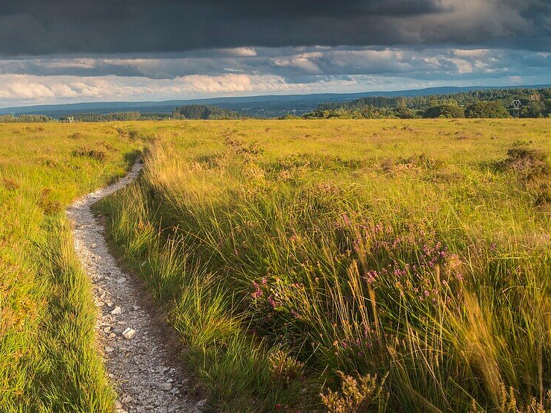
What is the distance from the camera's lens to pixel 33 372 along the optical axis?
412 centimetres

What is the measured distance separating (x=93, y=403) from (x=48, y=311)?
2.44 metres

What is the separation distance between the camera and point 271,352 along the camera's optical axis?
15.0 feet

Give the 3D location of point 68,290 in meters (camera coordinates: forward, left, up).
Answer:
(6.30, 3.34, -1.35)

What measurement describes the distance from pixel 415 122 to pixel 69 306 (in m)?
52.7

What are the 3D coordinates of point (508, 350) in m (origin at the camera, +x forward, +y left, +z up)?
(3.60, -1.88, -1.18)

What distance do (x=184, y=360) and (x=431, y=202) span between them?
454cm

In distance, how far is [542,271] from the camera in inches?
170

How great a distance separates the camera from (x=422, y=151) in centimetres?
2108

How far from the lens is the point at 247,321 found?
18.1 feet

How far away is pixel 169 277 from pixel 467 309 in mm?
4615

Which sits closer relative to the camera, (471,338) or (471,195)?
(471,338)

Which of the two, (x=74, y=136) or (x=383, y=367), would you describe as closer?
(x=383, y=367)

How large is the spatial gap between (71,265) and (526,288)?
6776 millimetres

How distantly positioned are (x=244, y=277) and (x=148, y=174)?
31.0 feet

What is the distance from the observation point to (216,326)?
5.16m

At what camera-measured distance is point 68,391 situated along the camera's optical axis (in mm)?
3922

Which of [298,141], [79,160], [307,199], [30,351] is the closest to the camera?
[30,351]

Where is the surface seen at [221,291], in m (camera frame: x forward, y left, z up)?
(6.13, 0.83, -1.28)

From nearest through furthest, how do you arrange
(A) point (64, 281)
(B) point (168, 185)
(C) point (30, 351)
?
(C) point (30, 351)
(A) point (64, 281)
(B) point (168, 185)

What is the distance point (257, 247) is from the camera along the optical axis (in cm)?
661

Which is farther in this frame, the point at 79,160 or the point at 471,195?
the point at 79,160

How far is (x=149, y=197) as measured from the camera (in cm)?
1241
